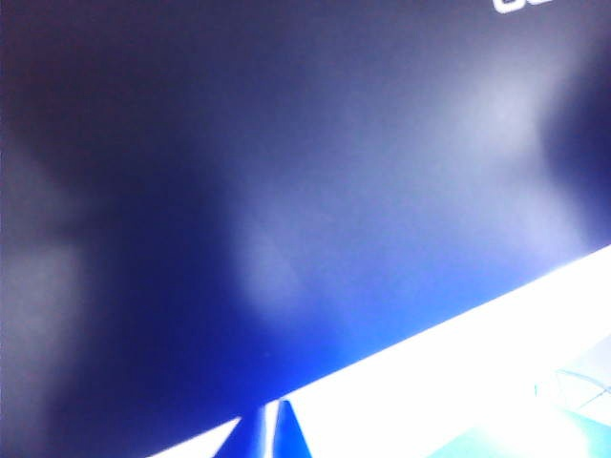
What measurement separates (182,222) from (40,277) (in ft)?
0.09

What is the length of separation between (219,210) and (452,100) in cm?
6.1

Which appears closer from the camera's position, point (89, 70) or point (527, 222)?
point (89, 70)

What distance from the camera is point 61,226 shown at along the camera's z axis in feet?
0.28

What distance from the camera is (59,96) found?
8.3 centimetres

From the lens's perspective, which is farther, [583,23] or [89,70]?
[583,23]

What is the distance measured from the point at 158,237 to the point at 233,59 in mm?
40

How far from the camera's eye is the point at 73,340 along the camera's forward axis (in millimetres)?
88

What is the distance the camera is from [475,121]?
106mm

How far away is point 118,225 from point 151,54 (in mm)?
35

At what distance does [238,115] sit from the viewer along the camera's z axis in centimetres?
9.2

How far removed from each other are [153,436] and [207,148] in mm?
63

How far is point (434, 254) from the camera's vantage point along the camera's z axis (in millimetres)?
107

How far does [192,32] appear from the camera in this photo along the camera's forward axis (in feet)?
0.29

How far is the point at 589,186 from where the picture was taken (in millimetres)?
117

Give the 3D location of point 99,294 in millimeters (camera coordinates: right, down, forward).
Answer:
(-43, 13, 88)

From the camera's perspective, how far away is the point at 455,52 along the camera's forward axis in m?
0.10

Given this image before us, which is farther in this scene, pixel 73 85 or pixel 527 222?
pixel 527 222

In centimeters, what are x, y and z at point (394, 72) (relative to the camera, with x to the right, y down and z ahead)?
(1.9, -3.6, 10.0)

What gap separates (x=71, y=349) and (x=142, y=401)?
0.059ft

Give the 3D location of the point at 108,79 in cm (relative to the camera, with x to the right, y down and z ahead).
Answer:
(-4.0, -2.9, 8.5)
